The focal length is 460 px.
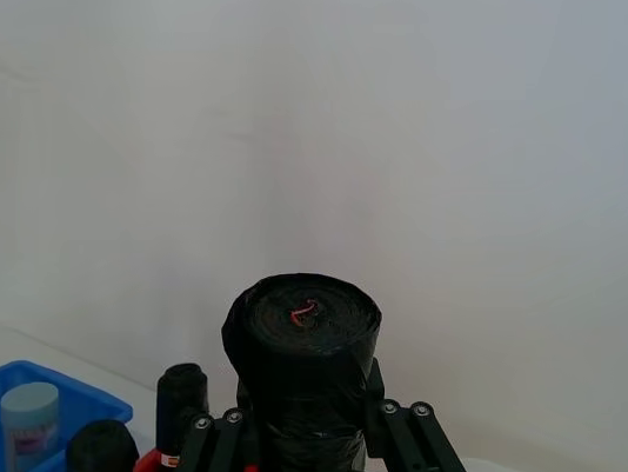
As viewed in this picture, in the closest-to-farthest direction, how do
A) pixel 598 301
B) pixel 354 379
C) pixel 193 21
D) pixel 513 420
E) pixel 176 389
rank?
pixel 354 379
pixel 176 389
pixel 598 301
pixel 513 420
pixel 193 21

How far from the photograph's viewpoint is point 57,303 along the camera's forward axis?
2.174ft

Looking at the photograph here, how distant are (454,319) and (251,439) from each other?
334 millimetres

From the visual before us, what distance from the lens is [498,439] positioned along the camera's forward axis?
44.2cm

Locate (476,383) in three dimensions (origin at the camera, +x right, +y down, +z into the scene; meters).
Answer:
(0.152, 0.138, 0.439)

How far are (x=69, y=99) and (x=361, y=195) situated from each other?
0.401 meters

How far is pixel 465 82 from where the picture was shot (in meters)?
0.386

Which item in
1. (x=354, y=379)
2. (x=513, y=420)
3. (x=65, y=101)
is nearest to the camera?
(x=354, y=379)

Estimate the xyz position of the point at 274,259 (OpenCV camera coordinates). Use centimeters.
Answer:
(-4.3, 2.5, 50.1)

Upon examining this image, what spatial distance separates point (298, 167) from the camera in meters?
0.467

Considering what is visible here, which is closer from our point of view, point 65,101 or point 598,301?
point 598,301

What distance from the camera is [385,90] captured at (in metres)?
0.415

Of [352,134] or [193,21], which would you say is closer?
[352,134]

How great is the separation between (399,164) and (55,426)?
416 millimetres

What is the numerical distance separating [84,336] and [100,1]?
0.443 metres

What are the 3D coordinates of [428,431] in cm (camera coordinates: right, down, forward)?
(3.3, 5.6, 13.3)

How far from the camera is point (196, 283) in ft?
1.809

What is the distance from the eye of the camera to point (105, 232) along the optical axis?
59.4cm

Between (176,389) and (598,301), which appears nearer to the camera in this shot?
(176,389)

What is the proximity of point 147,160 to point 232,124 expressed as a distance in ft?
0.419

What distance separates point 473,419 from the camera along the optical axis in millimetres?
448

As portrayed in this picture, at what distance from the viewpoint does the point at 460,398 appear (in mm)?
449

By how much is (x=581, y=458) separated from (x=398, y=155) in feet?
1.025
